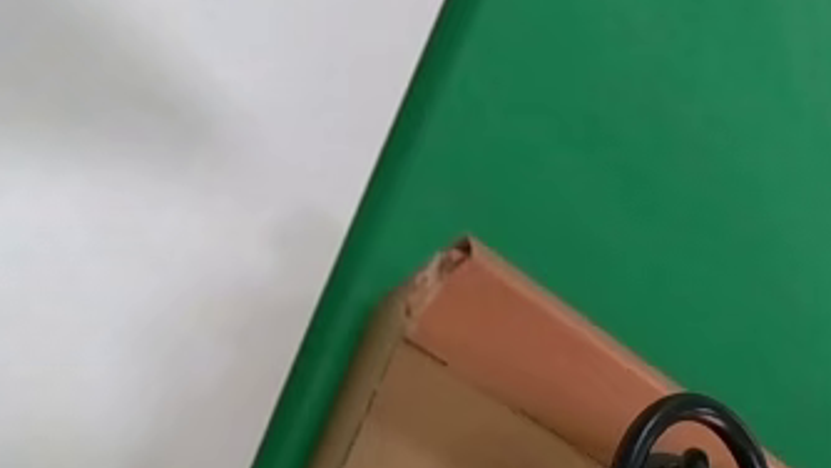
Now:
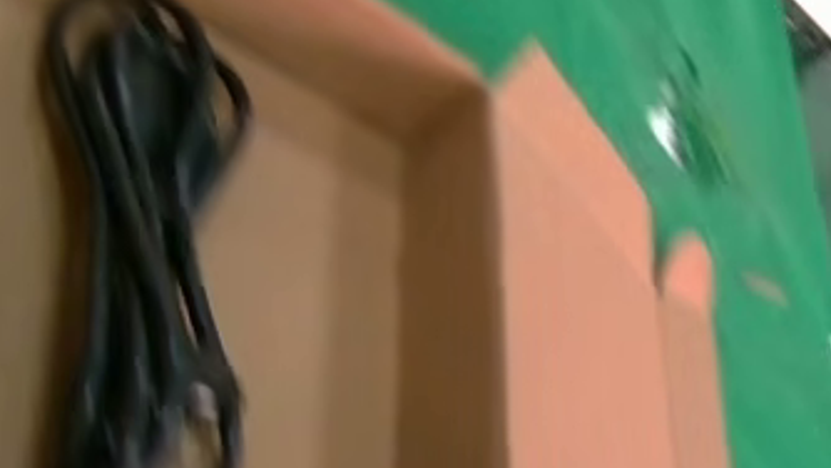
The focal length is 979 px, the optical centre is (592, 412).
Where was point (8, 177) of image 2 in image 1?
out of view
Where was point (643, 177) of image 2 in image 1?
out of view
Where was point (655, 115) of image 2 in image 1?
out of view
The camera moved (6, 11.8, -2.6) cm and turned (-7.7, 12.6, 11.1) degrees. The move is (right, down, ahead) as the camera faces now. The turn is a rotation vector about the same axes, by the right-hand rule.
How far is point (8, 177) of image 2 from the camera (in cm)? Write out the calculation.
In image 1: out of view, so can't triangulate
Depth by eye ≈ 28.4 cm
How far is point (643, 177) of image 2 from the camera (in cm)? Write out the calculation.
In image 1: out of view, so can't triangulate
Depth by eye ≈ 58.0 cm
